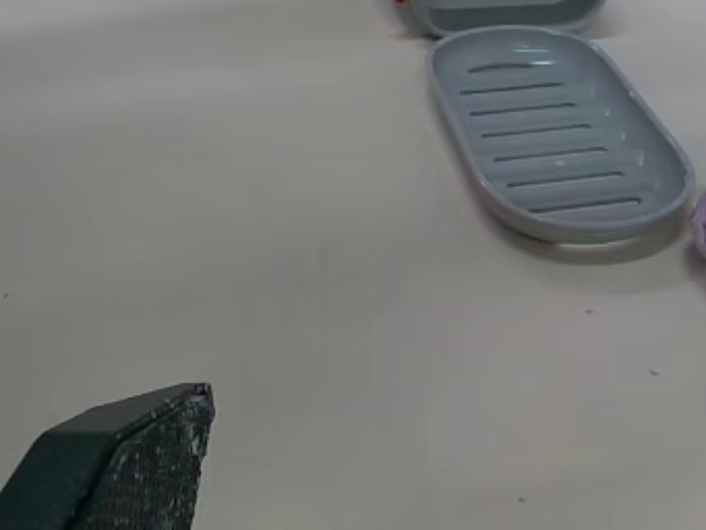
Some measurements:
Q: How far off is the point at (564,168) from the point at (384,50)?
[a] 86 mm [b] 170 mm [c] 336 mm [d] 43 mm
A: a
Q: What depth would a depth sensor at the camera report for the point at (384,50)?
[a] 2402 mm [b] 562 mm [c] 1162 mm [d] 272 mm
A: d
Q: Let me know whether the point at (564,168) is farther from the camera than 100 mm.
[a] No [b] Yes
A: b
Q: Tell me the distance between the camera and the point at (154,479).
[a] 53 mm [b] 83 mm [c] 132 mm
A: b
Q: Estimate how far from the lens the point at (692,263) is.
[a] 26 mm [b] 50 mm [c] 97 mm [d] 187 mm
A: d
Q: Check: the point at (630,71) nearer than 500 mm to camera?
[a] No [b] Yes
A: b
